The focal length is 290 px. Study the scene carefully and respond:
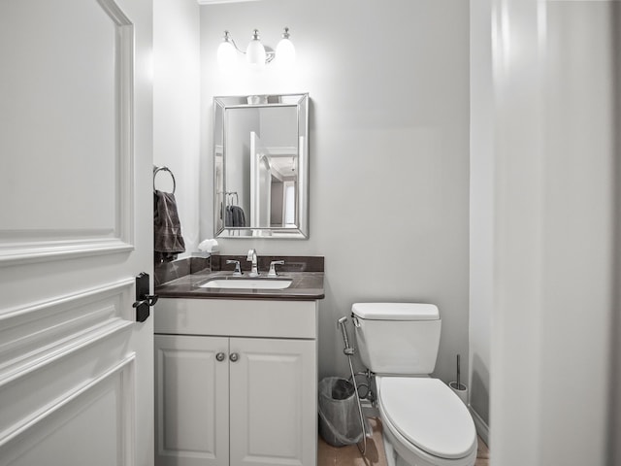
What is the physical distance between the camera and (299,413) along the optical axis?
1196mm

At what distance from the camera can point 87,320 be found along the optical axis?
0.66m

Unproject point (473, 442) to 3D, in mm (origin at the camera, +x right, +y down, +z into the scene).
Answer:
(531, 684, 956)

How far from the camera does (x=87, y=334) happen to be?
2.17ft

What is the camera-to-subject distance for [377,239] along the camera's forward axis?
171 centimetres

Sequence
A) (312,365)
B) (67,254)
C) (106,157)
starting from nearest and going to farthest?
1. (67,254)
2. (106,157)
3. (312,365)

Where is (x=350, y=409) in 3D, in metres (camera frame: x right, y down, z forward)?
(0.20, 0.88, 1.47)

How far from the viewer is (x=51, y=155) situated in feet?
1.91

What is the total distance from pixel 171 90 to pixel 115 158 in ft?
2.99

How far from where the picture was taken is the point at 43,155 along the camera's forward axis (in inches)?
22.2

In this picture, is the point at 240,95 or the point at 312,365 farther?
the point at 240,95

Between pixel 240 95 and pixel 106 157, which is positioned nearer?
pixel 106 157

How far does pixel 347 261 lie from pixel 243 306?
73 centimetres

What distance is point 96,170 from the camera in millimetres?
689

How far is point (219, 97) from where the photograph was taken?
1.76m

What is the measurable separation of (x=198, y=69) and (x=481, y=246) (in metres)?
1.92

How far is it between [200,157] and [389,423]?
169 centimetres

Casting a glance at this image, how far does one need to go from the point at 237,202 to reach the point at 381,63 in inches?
46.2

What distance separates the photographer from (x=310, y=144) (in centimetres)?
174

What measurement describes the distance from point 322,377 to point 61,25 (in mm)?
1792

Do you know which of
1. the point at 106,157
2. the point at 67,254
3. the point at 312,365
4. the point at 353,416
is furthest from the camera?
the point at 353,416

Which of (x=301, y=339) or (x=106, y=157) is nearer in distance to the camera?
(x=106, y=157)

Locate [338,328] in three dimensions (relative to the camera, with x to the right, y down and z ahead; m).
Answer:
(0.16, 0.56, 1.71)
